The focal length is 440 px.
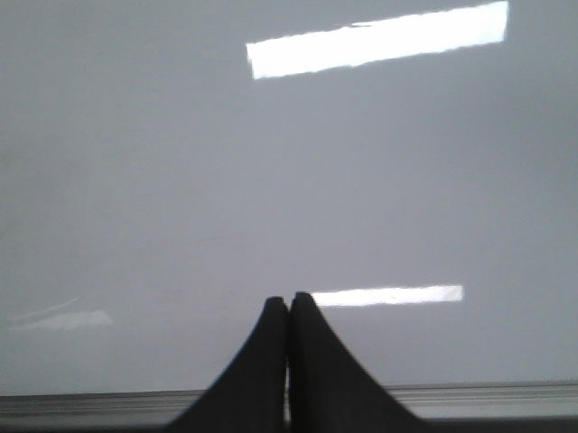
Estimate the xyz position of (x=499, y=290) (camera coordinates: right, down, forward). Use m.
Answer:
(0.115, 0.046, 0.247)

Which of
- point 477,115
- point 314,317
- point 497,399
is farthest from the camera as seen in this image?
point 477,115

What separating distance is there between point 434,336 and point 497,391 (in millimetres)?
41

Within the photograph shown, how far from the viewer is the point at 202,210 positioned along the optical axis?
28.0cm

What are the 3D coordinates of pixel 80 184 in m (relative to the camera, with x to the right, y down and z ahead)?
(-0.141, -0.015, 0.297)

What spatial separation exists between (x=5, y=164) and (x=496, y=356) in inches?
13.23

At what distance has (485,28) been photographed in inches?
10.40

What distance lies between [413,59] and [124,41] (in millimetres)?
192

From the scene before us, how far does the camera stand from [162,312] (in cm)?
27.3

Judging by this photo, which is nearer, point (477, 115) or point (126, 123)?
point (477, 115)

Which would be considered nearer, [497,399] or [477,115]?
[497,399]

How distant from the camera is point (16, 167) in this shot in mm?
309

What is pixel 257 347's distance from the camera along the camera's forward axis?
87mm

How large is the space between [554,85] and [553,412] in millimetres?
179

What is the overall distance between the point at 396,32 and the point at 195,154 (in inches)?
5.78

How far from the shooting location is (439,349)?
9.70 inches

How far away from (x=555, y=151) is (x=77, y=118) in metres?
0.302

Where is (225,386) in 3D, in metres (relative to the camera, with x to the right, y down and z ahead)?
(-0.011, 0.030, 0.074)

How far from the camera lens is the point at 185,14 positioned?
295 mm

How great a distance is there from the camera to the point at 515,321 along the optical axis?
24.3 cm

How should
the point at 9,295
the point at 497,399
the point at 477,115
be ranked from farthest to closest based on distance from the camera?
the point at 9,295
the point at 477,115
the point at 497,399

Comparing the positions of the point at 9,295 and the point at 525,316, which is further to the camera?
the point at 9,295

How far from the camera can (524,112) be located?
25.8 centimetres
